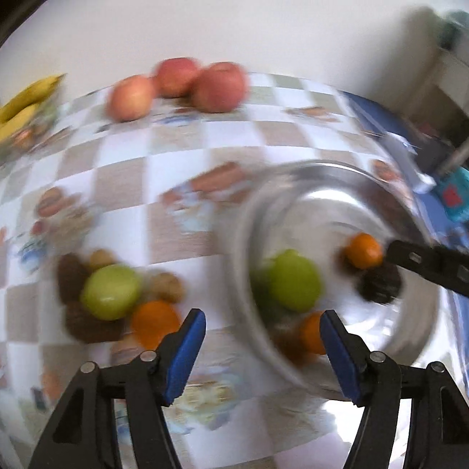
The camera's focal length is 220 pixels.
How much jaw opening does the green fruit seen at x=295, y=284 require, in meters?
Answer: 0.043 meters
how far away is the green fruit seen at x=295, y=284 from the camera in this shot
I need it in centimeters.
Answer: 15.8 centimeters
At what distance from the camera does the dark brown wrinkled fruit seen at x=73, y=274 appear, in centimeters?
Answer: 12.8 centimeters
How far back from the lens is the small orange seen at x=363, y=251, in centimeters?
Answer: 18.9 centimeters
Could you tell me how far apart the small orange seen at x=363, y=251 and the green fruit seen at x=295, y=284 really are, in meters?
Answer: 0.080 meters
